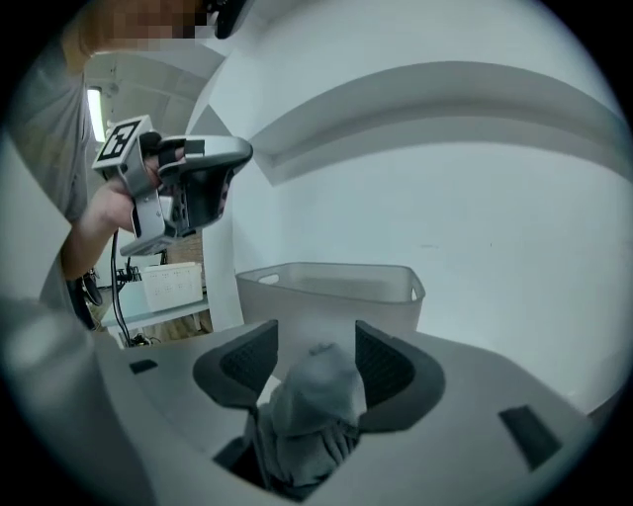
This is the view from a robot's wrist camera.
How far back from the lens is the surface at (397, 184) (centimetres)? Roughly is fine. Estimated at 37cm.
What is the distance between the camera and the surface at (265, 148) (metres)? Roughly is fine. Roughly 0.55m from the viewpoint.
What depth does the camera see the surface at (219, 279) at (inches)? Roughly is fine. The depth is 23in.
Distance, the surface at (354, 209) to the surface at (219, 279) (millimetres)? approx 625mm
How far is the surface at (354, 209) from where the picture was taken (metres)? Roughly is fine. The camera is 0.45m from the surface at (354, 209).
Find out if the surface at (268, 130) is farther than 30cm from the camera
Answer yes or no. yes
